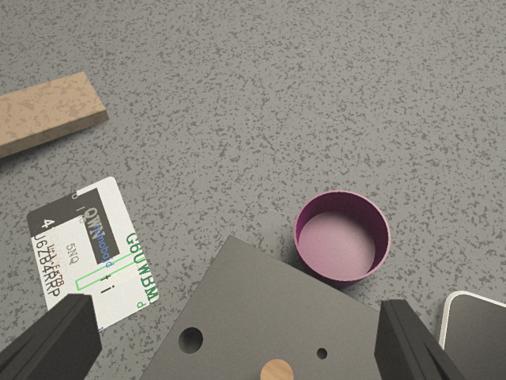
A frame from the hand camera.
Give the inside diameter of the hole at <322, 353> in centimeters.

0.4

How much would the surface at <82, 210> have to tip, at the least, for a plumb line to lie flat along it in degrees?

90

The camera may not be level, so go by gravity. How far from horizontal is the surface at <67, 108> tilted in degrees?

9

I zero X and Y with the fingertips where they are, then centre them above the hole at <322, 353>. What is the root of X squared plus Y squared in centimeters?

2.8

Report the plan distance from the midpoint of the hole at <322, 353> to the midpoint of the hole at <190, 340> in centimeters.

5.7

